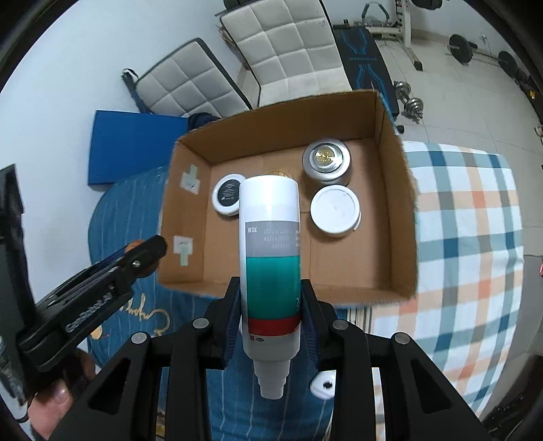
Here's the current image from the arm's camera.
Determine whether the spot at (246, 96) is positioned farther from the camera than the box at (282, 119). Yes.
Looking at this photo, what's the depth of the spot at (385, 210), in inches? 10.3 in.
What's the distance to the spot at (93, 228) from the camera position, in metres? 0.502 m.
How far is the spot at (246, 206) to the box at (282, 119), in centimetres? 21.8 cm.
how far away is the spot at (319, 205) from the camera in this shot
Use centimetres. 26.3 cm.
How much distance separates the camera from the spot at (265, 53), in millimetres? 618 mm.
